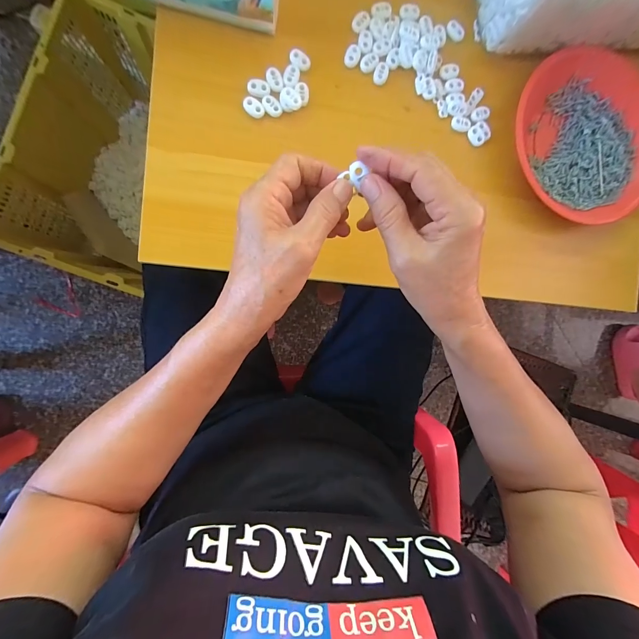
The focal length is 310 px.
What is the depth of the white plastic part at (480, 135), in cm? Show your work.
Edges: (469, 141), (489, 126)
Real size ≈ 2.9 cm
Apparent size = √((489 − 469)² + (141 − 126)²) = 25 px
Depth = focal length × real size / apparent size = 310 × 2.9 / 25 = 36.0 cm
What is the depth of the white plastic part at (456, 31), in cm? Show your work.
Edges: (455, 19), (455, 42)
Real size ≈ 2.5 cm
Apparent size = 42 − 19 = 23 px
Depth = focal length × real size / apparent size = 310 × 2.5 / 23 = 33.7 cm
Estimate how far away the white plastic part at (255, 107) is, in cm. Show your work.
Edges: (243, 99), (263, 116)
Real size ≈ 2.7 cm
Apparent size = √((263 − 243)² + (116 − 99)²) = 26 px
Depth = focal length × real size / apparent size = 310 × 2.7 / 26 = 32.2 cm
